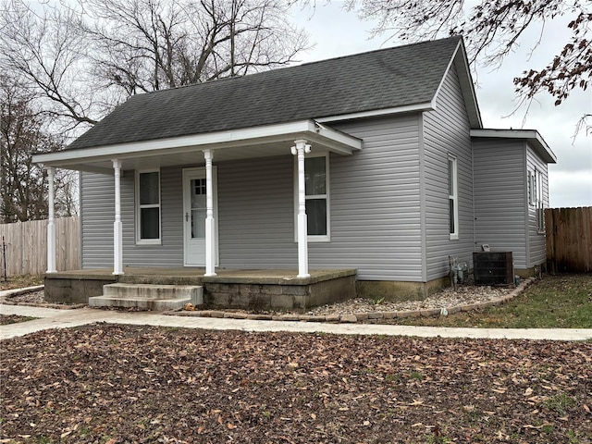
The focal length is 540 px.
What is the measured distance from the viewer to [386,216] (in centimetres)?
998

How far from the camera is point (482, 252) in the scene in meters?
11.3

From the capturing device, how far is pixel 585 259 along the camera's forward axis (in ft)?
50.0

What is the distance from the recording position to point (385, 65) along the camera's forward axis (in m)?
11.6

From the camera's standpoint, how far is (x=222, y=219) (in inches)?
461

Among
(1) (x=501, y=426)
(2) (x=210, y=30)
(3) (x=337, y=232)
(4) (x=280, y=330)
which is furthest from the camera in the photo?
(2) (x=210, y=30)

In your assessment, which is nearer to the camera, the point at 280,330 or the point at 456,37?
the point at 280,330

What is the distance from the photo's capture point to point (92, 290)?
10.6 meters

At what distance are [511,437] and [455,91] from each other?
392 inches

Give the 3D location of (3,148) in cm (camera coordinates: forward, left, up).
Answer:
(2189, 1191, 299)

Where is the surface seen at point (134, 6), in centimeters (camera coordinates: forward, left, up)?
(2355, 707, 945)

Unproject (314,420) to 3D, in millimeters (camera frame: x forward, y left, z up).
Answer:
(3879, -130, -1431)

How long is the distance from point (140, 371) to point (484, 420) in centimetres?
314

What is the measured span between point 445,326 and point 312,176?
437 centimetres

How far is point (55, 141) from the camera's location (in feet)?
78.4

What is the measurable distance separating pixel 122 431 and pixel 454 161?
383 inches

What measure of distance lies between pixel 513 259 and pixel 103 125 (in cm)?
1062

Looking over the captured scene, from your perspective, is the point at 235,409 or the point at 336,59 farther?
the point at 336,59

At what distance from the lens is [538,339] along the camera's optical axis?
6.29m

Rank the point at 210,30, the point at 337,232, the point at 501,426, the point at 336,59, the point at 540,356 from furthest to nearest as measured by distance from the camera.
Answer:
the point at 210,30, the point at 336,59, the point at 337,232, the point at 540,356, the point at 501,426

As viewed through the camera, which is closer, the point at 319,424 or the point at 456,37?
the point at 319,424

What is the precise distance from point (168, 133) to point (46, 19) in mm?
6243

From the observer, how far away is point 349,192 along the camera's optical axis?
10.3m
